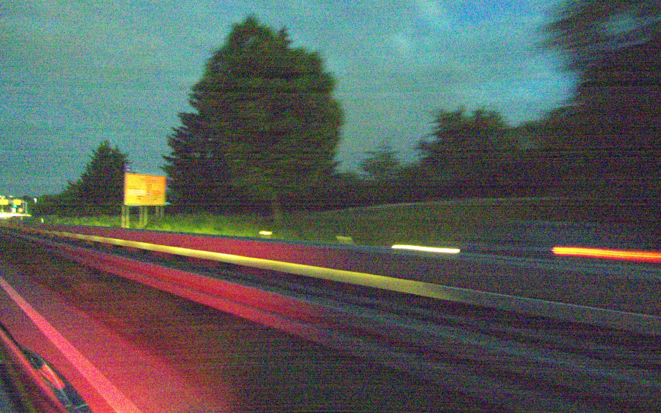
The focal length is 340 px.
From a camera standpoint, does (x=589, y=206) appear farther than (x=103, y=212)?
No

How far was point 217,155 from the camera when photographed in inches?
1547

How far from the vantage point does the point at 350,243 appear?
61.9 ft

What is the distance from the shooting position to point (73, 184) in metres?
78.5

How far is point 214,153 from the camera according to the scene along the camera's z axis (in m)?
39.1

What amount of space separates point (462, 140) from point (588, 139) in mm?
29512

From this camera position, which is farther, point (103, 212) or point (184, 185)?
point (103, 212)

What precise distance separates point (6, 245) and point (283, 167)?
15.3 meters

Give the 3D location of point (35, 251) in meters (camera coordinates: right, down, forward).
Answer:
(-7.80, 1.21, 9.27)

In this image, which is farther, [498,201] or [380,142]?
[380,142]

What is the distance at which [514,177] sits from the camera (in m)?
20.3

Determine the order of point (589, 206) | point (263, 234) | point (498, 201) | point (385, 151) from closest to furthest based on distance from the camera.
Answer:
1. point (589, 206)
2. point (498, 201)
3. point (263, 234)
4. point (385, 151)

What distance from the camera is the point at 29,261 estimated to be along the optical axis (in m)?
8.54

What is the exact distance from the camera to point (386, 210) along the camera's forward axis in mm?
21341

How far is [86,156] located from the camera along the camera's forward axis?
70837 millimetres

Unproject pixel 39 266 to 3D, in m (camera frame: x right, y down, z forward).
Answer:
(-6.24, 1.30, 7.49)

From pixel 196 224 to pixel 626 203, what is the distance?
29.2 meters

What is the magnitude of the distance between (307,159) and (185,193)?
27.9m

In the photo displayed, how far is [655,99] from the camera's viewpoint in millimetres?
10902

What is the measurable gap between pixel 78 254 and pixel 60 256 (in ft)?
3.49

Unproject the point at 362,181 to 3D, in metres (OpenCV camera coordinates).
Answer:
(3.06, -1.87, 28.17)

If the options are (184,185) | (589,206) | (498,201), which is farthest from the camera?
(184,185)

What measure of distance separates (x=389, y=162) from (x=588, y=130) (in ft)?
49.9
